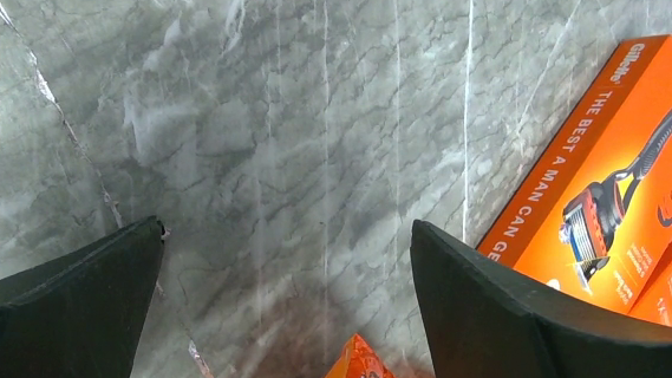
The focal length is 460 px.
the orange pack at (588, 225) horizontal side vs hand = right
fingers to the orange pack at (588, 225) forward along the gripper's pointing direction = 46 mm
